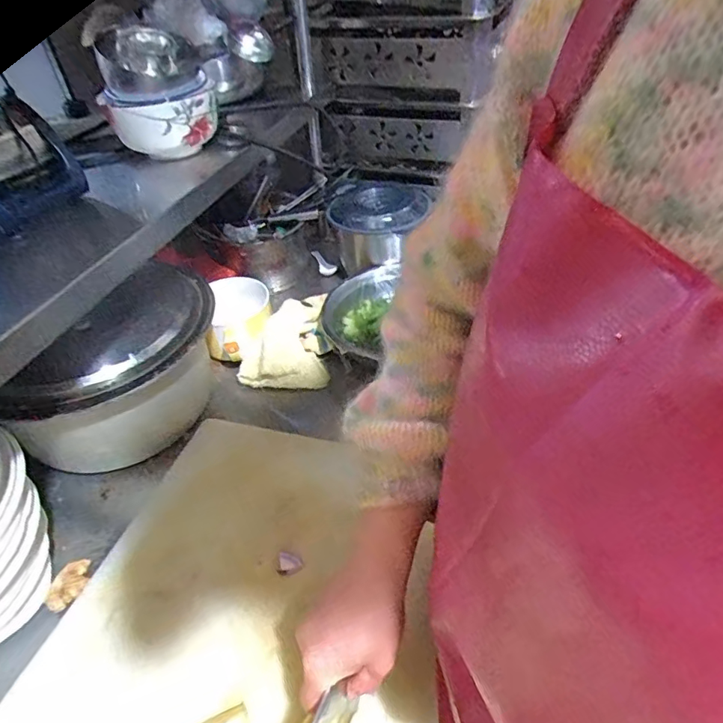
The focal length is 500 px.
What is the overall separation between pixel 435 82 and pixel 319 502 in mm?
749

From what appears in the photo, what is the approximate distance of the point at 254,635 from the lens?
48.5 centimetres

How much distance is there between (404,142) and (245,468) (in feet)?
2.19

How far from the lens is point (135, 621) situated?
501 millimetres

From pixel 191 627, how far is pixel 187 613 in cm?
1.6

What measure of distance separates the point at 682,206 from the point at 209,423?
0.63 m

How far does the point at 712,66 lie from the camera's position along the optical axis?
0.491 feet

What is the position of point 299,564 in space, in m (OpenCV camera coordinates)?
(-0.066, 0.213, 0.522)

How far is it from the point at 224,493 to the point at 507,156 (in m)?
0.51

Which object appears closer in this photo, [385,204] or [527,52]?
[527,52]

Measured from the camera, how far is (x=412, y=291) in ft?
1.28

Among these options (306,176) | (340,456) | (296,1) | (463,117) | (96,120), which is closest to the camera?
(340,456)

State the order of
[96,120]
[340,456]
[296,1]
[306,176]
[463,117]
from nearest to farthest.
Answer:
[340,456]
[96,120]
[296,1]
[463,117]
[306,176]

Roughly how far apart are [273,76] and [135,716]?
927 mm

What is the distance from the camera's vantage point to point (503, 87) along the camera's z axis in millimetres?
244

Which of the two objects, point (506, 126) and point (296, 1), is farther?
point (296, 1)

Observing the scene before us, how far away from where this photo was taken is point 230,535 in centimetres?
57.2

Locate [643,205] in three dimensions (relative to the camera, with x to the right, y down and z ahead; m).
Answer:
(0.094, -0.052, 0.165)

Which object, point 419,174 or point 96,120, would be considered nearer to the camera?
point 96,120

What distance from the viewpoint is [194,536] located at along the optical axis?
57.1 centimetres

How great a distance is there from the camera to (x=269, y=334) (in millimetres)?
778

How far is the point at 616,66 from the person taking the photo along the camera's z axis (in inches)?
7.03

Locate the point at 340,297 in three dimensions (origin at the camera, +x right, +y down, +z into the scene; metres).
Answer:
(-0.035, -0.108, 0.841)
